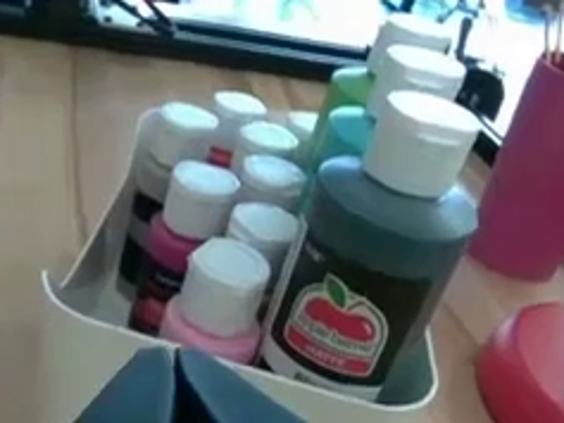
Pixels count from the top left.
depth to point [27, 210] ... 17.2 inches.
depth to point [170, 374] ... 3.7 inches.
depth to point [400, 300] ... 9.4 inches.
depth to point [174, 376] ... 3.7 inches.
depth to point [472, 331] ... 18.2 inches.
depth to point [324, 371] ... 9.9 inches.
